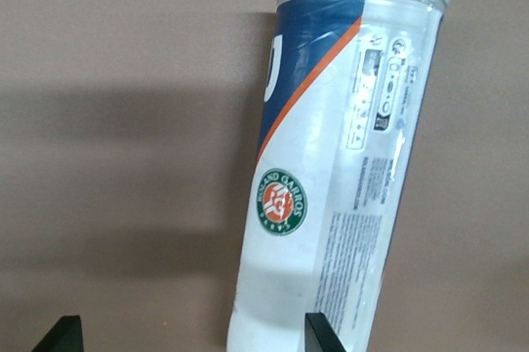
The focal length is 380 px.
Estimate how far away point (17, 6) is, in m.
0.209
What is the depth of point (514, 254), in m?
0.236
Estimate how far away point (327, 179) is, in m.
0.154
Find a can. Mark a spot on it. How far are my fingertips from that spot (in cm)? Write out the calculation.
Where the fingertips would meet: at (194, 320), depth ≈ 16.4 cm
Can: at (354, 42), depth ≈ 14.3 cm
Ahead = object depth - fingertip depth = 14.3 - 16.4 = -2.1 cm
Right of the fingertips ≈ 6.2 cm
Down from the fingertips ≈ -11.3 cm
Straight-line distance = √(ahead² + right² + down²) = √((-2.1)² + 6.2² + (-11.3)²) = 13.1 cm
